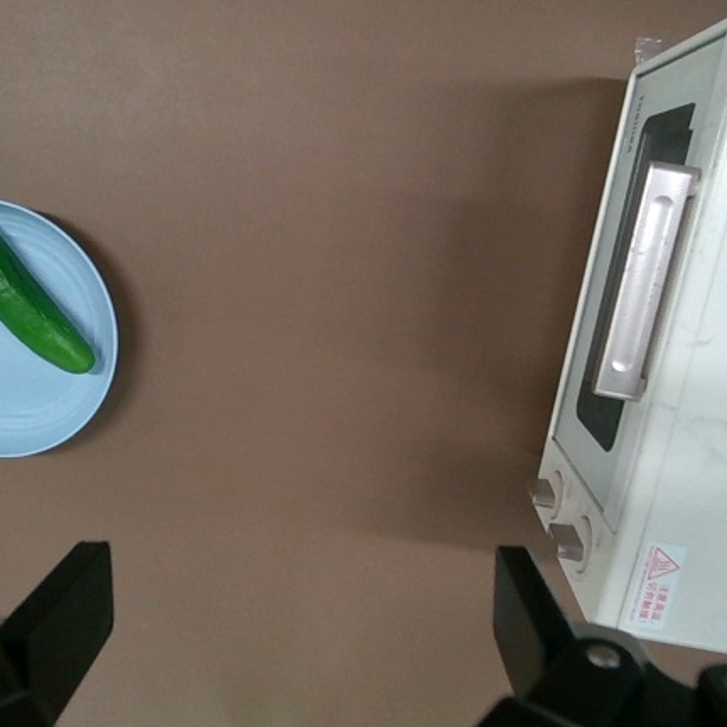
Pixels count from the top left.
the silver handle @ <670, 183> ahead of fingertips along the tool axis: 8 in
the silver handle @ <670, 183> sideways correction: 7 in to the right
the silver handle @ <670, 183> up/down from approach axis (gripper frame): 4 in up
